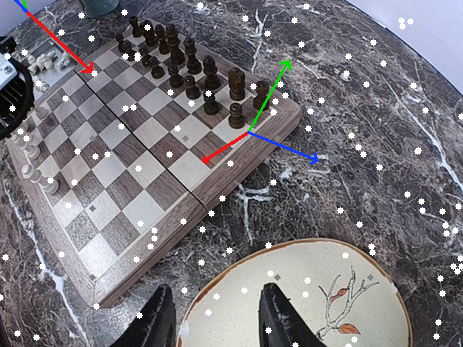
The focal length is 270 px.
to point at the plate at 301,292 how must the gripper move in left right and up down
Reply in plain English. Needs 0.072 m right and 0.100 m down to point at the plate at 301,292.
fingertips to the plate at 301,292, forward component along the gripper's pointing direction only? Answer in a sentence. The plate at 301,292 is 0.070 m ahead.
